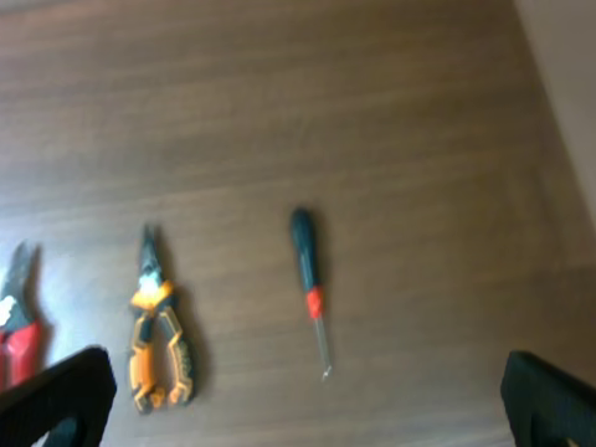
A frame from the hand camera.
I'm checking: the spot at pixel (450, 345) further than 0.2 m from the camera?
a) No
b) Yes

b

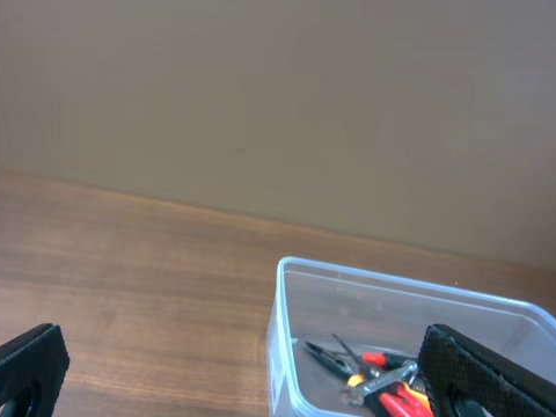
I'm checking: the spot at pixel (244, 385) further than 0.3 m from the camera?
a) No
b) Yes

b

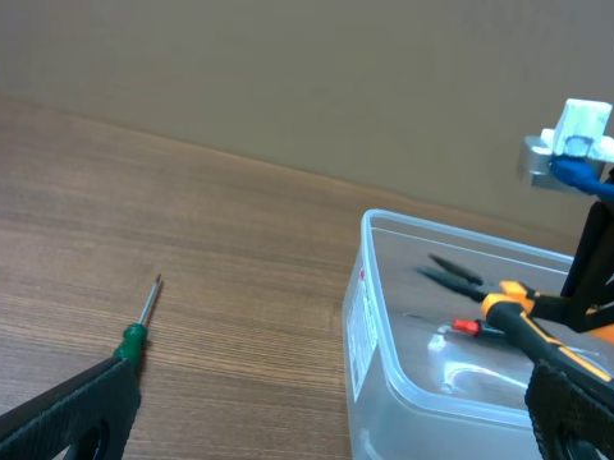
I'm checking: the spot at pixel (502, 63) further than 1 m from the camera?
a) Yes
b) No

b

